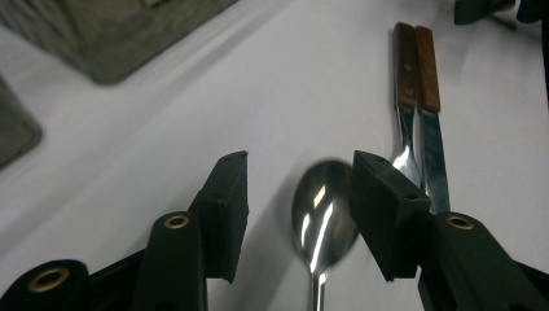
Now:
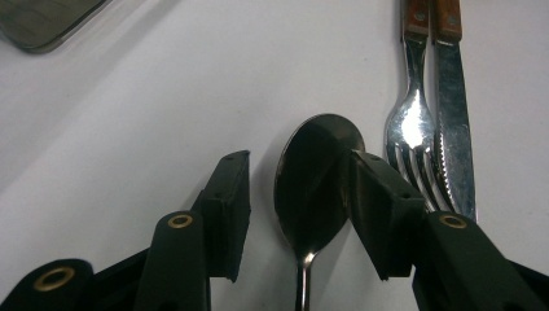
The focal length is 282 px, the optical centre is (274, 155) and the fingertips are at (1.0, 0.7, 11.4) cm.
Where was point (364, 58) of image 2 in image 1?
[367, 118]
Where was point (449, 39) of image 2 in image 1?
[431, 110]
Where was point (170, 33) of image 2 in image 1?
[213, 80]
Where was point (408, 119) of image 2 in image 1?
[401, 169]
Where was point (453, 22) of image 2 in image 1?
[434, 98]
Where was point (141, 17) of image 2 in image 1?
[191, 65]
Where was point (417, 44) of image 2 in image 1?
[407, 111]
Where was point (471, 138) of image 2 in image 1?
[448, 187]
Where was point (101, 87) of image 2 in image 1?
[156, 118]
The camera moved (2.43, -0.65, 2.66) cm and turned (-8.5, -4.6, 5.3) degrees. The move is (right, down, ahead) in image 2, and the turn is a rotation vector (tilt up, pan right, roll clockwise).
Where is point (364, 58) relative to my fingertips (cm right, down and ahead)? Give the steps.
In image 1: (367, 118)
Lens distortion: small
With the camera's turn undone = (367, 118) rotated by (8.5, 4.6, -5.3) degrees = (390, 62)
Shift in x = 390 - 364 = 26 px
Pixels from centre = 390 - 274 = 116 px
Depth = (focal length * move right - pixels from centre * move ahead) / shift = (282 * 2.43 - 116 * 2.66) / 26 = (685.26 - 308.56) / 26 = 376.7 / 26 = 14.5 cm
Right of the camera = (x - centre x) * depth / focal length = (364 - 274) * 14.5 / 282 = 4.6 cm
Down from the camera = (y - centre y) * depth / focal length = (58 - 155) * 14.5 / 282 = -5.0 cm
Offset = (right, down, depth) - fingertips = (4.6, -5.0, 14.5) - (1.0, 0.7, 11.4) = (3.6, -5.7, 3.1) cm
Would closing now pinch that exact spot? no
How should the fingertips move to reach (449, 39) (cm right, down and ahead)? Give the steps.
In image 1: (431, 110)
Lens distortion: small
With the camera's turn undone = (431, 110) rotated by (8.5, 4.6, -5.3) degrees = (462, 45)
Shift in x = 462 - 449 = 13 px
Pixels from centre = 462 - 274 = 188 px
Depth = (focal length * move right - pixels from centre * move ahead) / shift = (282 * 2.43 - 188 * 2.66) / 13 = (685.26 - 500.08) / 13 = 185.18 / 13 = 14.2 cm
Right of the camera = (x - centre x) * depth / focal length = (449 - 274) * 14.2 / 282 = 8.8 cm
Down from the camera = (y - centre y) * depth / focal length = (39 - 155) * 14.2 / 282 = -5.8 cm
Offset = (right, down, depth) - fingertips = (8.8, -5.8, 14.2) - (1.0, 0.7, 11.4) = (7.8, -6.5, 2.8) cm
Would closing now pinch that exact spot? no
